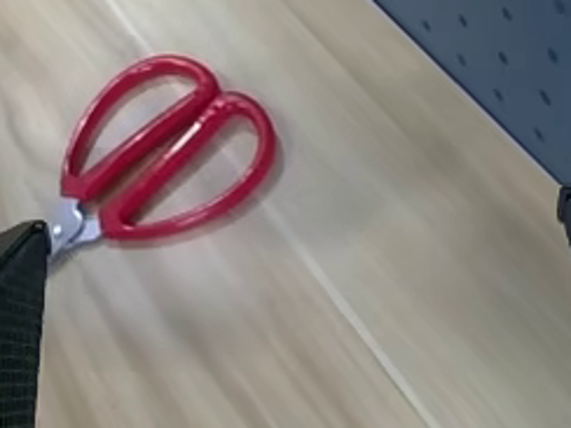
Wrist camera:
| width across the scissors (cm) | 9.3 |
| the scissors z-depth (cm) | 40.2 |
